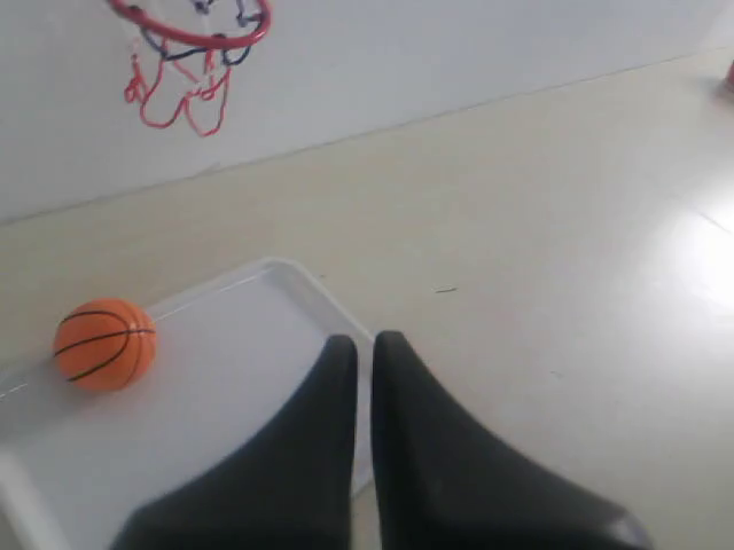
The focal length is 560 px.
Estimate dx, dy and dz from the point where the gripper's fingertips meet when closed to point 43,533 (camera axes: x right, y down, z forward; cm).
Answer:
(-17.7, 12.3, 19.0)

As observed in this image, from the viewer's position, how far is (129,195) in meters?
0.52

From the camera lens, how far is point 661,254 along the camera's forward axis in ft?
2.16

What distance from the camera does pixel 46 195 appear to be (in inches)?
18.24

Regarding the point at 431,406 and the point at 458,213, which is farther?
the point at 458,213

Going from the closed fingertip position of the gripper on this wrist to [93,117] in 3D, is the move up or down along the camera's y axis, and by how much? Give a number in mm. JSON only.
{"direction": "up", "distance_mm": 135}

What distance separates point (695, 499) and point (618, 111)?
699 millimetres

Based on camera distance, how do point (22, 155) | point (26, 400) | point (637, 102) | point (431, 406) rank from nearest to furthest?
point (431, 406), point (26, 400), point (22, 155), point (637, 102)

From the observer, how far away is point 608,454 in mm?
436

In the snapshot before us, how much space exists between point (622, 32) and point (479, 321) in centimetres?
75.5

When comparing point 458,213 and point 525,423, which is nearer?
point 525,423

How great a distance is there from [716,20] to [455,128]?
0.93 metres

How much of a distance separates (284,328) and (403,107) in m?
0.38

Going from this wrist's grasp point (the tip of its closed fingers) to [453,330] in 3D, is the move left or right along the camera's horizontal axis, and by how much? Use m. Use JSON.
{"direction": "right", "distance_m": 0.076}

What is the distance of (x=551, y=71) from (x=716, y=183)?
300mm

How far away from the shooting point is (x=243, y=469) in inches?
2.65

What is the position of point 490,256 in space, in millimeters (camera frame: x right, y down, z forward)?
(130, 7, 584)

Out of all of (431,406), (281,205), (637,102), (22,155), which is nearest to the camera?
(431,406)

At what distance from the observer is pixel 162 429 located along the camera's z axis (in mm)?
368

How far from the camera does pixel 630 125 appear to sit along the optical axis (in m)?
0.92

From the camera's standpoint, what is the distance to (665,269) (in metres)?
0.64

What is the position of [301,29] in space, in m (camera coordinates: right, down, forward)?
(-0.059, -0.204, 0.525)

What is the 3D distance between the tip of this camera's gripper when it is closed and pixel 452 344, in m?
0.37

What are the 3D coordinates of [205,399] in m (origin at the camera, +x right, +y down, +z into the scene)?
(-0.109, 0.103, 0.390)

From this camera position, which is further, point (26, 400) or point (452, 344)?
point (452, 344)

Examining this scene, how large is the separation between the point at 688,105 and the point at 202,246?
38.38 inches

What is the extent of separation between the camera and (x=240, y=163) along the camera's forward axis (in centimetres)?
58.7
